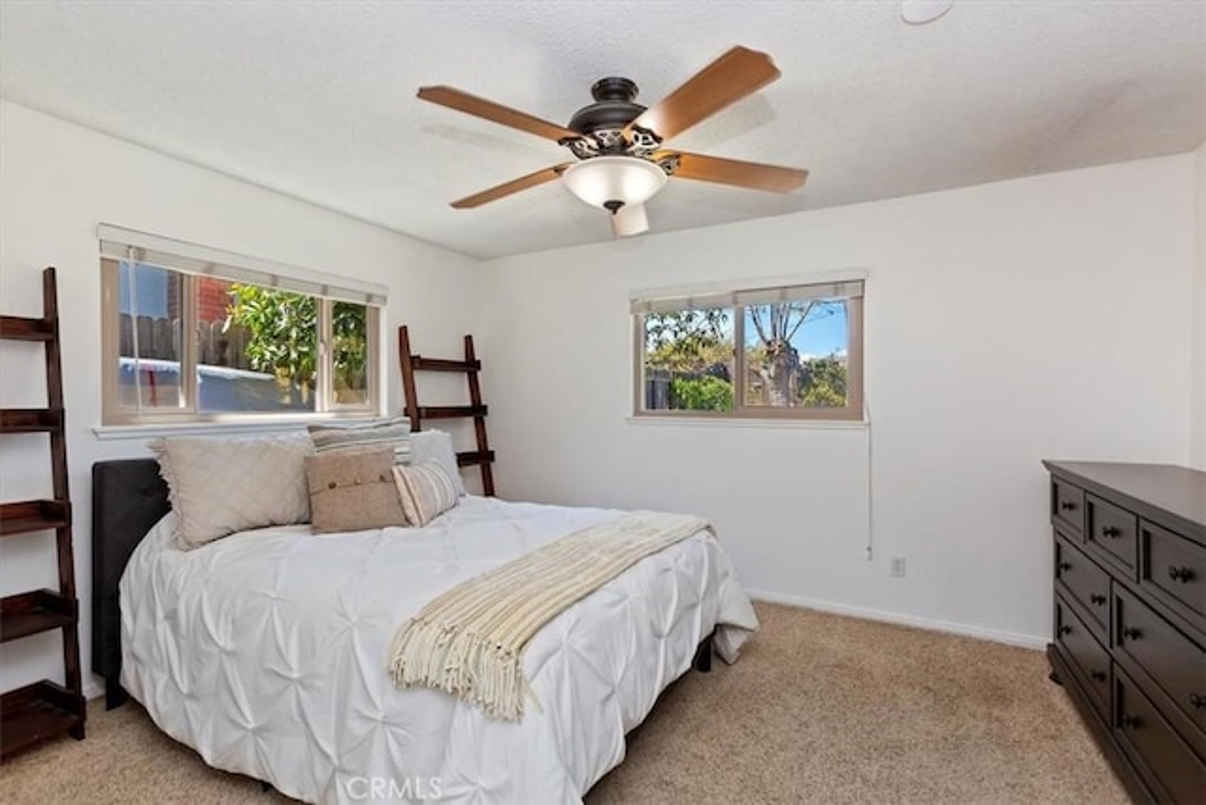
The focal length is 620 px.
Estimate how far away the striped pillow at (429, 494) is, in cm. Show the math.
Edge pixels: (403, 465), (421, 527)
Actual size ≈ 28.8 cm
Size in the image = √((421 − 403)² + (527 − 465)²) = 65 px
Depth = focal length × actual size ÷ size in the image = 620 × 28.8 ÷ 65 = 274.7 cm
